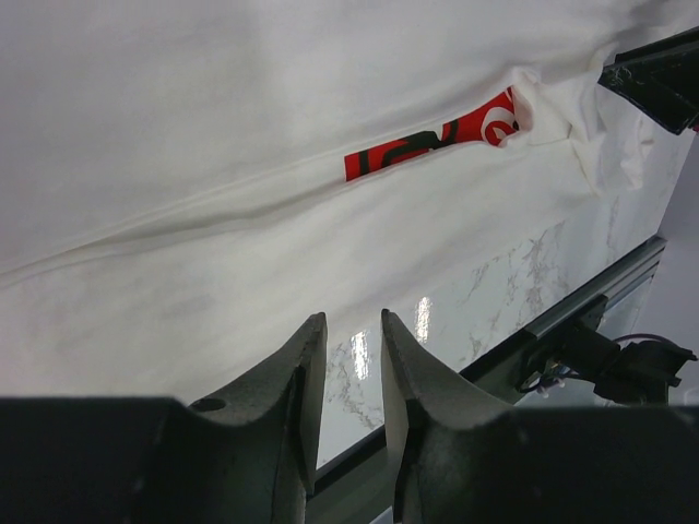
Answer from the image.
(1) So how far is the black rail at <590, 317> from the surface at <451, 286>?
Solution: They're about 0.363 metres apart.
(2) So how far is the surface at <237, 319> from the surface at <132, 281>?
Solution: They're about 0.065 metres apart.
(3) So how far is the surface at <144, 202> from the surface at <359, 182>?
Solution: They're about 0.122 metres apart.
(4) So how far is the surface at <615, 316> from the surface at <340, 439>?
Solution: They're about 0.581 metres apart.
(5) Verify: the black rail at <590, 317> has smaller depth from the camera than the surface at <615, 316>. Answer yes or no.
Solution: Yes
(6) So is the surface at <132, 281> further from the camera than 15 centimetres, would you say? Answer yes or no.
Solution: Yes
